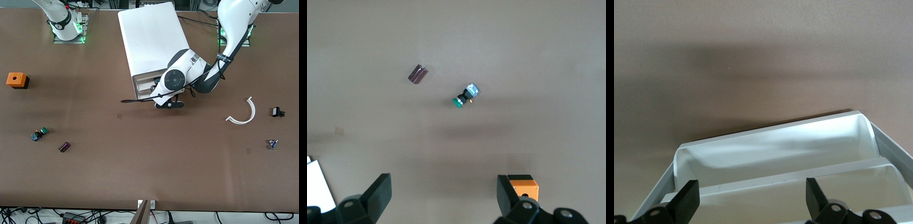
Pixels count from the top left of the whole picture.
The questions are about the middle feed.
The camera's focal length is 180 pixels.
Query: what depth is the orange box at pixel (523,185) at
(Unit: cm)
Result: approximately 52.6 cm
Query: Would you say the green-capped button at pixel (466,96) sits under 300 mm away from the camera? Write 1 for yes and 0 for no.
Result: 0
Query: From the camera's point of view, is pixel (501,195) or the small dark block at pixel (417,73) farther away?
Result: the small dark block at pixel (417,73)
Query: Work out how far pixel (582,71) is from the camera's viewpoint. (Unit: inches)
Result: approximately 20.3 in
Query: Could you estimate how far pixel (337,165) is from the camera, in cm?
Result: approximately 60.4 cm
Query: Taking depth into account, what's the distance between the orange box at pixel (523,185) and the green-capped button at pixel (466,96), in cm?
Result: approximately 30.9 cm
